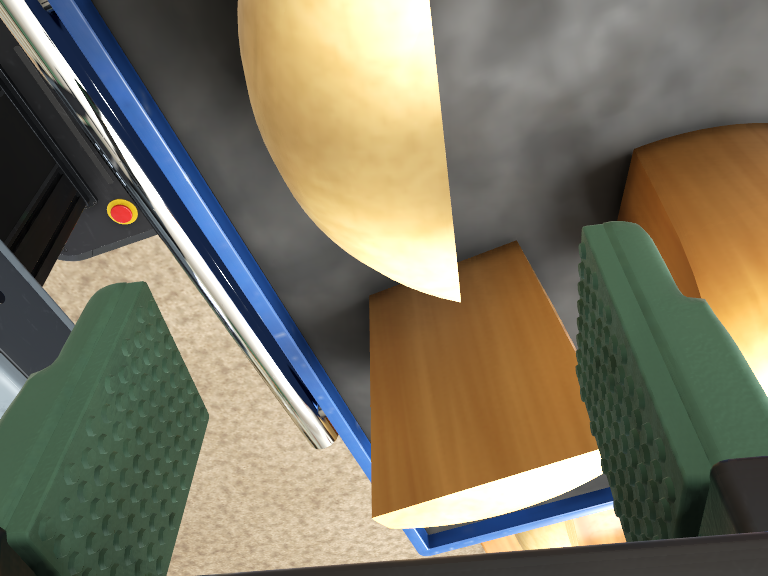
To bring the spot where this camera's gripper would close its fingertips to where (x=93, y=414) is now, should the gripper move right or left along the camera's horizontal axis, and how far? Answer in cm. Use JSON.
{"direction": "left", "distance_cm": 4.1}

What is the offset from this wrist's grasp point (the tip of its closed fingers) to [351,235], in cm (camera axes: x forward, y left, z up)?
(4.4, 0.6, 2.2)

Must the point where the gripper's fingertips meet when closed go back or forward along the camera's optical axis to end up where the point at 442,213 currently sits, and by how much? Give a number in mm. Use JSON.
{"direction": "forward", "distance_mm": 32}

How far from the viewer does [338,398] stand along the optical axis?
1.207ft

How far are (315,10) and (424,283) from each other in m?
0.076

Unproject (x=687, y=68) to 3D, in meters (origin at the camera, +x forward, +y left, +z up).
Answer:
(0.265, -0.119, 0.086)

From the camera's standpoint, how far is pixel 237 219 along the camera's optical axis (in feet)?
0.966

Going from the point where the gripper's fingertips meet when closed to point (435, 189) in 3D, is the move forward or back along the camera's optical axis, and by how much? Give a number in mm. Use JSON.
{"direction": "forward", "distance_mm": 28}

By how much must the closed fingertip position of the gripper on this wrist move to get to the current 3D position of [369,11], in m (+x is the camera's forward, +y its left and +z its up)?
(0.004, 0.001, 0.063)

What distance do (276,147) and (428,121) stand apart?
4.3 cm

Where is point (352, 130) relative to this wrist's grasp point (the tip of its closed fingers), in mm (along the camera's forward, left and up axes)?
(19, 5, 43)

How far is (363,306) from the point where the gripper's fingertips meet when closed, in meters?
0.199

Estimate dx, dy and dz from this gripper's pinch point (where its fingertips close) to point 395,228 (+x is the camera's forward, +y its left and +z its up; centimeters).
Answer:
(3.6, -0.5, 2.3)

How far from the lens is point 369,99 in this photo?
14.5cm

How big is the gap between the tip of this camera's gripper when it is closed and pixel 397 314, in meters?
0.178

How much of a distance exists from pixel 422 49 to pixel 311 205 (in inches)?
2.09

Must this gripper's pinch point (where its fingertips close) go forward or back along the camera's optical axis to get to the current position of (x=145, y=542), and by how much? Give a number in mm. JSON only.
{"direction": "back", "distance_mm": 21}

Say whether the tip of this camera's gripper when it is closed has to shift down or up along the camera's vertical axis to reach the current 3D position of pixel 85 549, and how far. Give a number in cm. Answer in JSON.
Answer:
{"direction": "down", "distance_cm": 2.8}

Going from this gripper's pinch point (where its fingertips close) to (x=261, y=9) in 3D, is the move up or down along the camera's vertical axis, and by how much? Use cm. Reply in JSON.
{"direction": "up", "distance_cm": 7.1}

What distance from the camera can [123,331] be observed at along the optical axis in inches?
4.44
